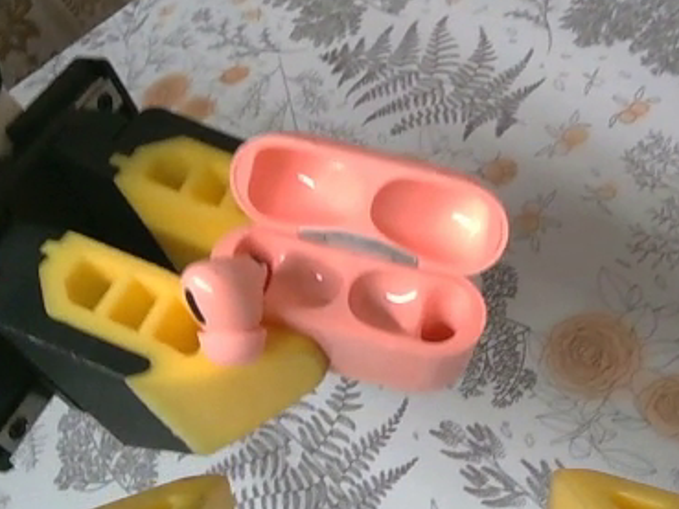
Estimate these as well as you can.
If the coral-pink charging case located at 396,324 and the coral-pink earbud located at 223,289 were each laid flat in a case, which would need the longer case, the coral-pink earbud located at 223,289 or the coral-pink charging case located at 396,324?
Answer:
the coral-pink charging case
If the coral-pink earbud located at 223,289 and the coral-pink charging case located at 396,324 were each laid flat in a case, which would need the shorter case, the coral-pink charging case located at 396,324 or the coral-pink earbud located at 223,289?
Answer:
the coral-pink earbud
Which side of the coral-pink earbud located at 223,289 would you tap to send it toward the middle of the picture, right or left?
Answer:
left
